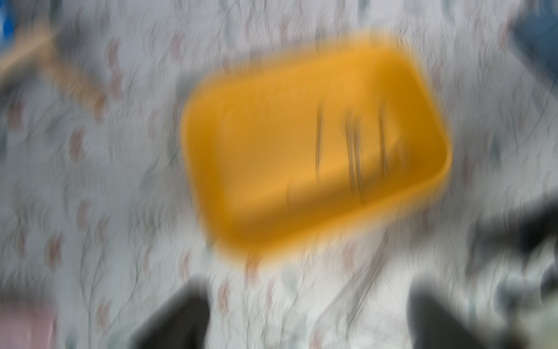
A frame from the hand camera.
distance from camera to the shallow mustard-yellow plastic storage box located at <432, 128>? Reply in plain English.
Maybe 23.2 centimetres.
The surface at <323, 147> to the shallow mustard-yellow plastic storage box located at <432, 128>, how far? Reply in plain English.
I get 11.6 centimetres.
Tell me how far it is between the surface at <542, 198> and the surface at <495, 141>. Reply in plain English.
It's about 8.3 centimetres.
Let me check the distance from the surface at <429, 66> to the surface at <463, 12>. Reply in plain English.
Just about 10.8 centimetres.
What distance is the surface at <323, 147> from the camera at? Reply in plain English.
Around 28.7 centimetres.
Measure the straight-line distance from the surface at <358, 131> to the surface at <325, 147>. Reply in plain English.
I'd say 4.5 centimetres.
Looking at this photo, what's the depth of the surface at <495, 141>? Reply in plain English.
It's roughly 28.3 centimetres from the lens.
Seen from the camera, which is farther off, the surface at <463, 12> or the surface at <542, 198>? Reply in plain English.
The surface at <463, 12>, by depth.
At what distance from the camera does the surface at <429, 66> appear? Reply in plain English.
Somewhere near 30.3 centimetres.
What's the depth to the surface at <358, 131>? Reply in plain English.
Maybe 28.8 centimetres.
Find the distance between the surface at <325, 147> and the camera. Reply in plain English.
28.7 centimetres or so.
